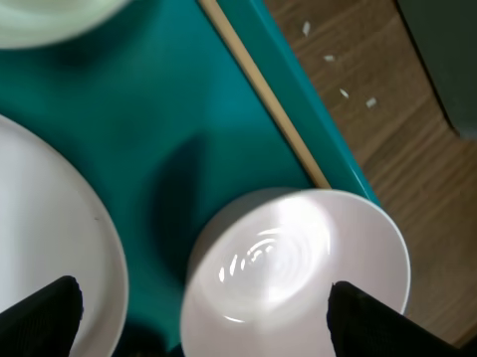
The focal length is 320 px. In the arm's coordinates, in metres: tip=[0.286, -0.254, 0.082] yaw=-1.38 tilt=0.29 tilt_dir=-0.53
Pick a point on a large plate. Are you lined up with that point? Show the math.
Large plate: at (0, 227)
Spot straight below the gripper: (173, 204)
Error right in the picture ≈ -0.087 m
Error up in the picture ≈ -0.007 m
Picture right, in the arm's axes = (cos(yaw), sin(yaw)) = (cos(-1.38), sin(-1.38)) = (0.190, -0.982)
Picture up, in the arm's axes = (-sin(yaw), cos(yaw)) = (0.982, 0.190)
Move = error right × picture right + error up × picture up = -0.087 × (0.190, -0.982) + (-0.007) × (0.982, 0.190) = (-0.023, 0.084) m
Goal = tip + move = (0.286, -0.254) + (-0.023, 0.084) = (0.263, -0.170) m
Length of the move = √((-0.023)² + 0.084²) = 0.087 m
Lined up (within 0.02 m)? 0.087 ≥ 0.02, so no
